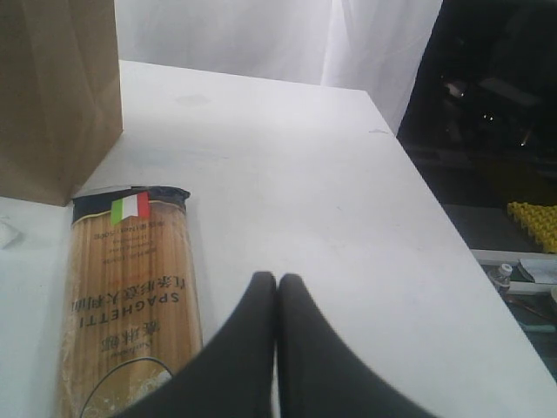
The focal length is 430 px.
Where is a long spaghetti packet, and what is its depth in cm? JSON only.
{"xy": [132, 331], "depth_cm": 26.2}
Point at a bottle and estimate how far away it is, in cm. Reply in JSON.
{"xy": [499, 274], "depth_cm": 104.6}
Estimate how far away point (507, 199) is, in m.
1.917
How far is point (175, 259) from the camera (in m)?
0.320
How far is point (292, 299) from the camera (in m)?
0.099
